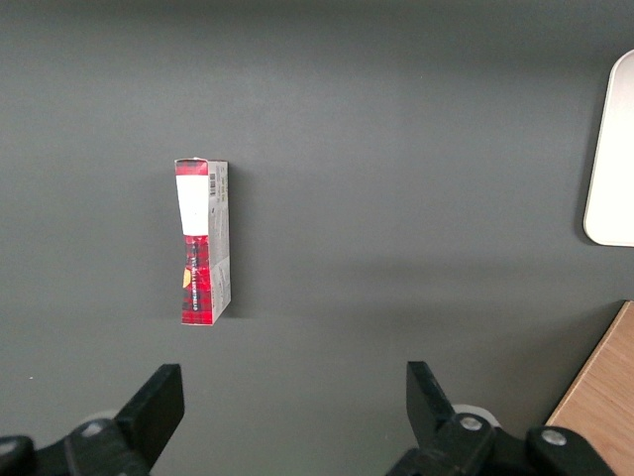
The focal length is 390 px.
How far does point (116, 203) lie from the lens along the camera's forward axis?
0.547 m

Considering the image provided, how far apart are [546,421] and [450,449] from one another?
66.1cm

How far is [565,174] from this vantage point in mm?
534

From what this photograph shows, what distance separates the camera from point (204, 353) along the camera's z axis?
593mm

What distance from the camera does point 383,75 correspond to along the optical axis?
51.1cm

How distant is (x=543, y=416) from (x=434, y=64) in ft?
1.854

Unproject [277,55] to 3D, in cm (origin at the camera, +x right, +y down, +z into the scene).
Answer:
(-5.6, -24.9, 50.7)

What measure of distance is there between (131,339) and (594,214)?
0.707 metres

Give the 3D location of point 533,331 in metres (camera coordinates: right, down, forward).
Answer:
(0.323, 0.134, 0.578)

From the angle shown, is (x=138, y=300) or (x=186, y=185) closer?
(x=186, y=185)

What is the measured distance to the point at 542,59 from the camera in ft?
1.652

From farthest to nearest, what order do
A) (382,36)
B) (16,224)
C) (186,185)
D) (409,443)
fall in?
(409,443) > (16,224) > (382,36) > (186,185)

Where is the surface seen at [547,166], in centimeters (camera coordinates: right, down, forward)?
(31.7, -10.7, 53.3)

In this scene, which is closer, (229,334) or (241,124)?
(241,124)

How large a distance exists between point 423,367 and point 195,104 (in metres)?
0.495

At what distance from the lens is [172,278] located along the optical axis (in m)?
0.571

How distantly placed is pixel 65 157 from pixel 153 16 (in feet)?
0.742

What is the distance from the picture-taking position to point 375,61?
0.507 metres

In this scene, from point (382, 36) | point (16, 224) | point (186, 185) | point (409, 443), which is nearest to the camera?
point (186, 185)

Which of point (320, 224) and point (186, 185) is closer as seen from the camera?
point (186, 185)

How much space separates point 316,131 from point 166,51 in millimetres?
224

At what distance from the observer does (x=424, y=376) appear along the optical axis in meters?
0.125

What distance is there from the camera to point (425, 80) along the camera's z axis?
1.676 feet
